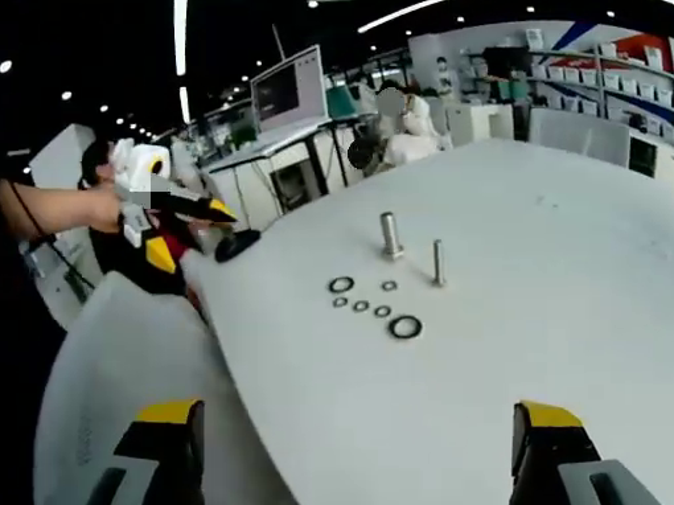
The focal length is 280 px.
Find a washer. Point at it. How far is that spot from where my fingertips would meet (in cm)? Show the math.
Where the fingertips would meet: pixel (353, 412), depth ~ 12.5 cm
Washer: pixel (405, 317), depth ~ 30.5 cm
Forward = object depth - fingertip depth = 30.5 - 12.5 = 18.0 cm
Right of the fingertips ~ 6.2 cm
Down from the fingertips ~ -2.4 cm
Total distance = sqrt(forward**2 + right**2 + down**2) = sqrt(18.0**2 + 6.2**2 + (-2.4)**2) = 19.2 cm
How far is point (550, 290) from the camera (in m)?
0.274
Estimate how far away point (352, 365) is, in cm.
27.0
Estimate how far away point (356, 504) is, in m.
0.161
